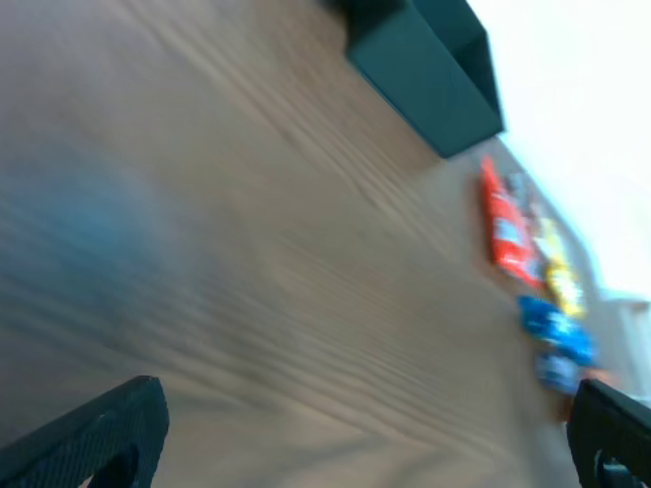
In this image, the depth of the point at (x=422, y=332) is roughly 36.7 centimeters.
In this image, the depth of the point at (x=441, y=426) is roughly 34.5 centimeters.
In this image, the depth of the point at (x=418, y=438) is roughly 31.8 centimeters.
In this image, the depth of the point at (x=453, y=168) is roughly 53.7 centimeters.
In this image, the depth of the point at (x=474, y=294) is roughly 46.5 centimeters.
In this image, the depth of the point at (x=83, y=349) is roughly 18.3 centimeters.
